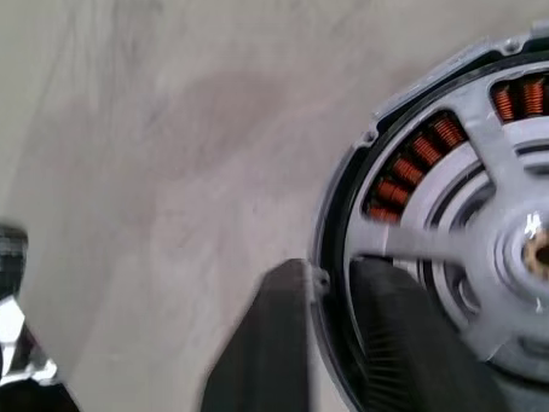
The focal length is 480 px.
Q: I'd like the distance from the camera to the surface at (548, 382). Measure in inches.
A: 3.3 in, roughly.
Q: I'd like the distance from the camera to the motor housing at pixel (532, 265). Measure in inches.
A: 3.5 in, roughly.
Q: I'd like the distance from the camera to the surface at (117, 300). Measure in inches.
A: 8.6 in, roughly.
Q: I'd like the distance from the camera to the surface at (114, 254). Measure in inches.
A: 8.7 in, roughly.
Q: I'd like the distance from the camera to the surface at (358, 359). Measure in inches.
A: 3.9 in, roughly.
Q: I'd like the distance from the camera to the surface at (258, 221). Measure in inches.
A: 6.6 in, roughly.
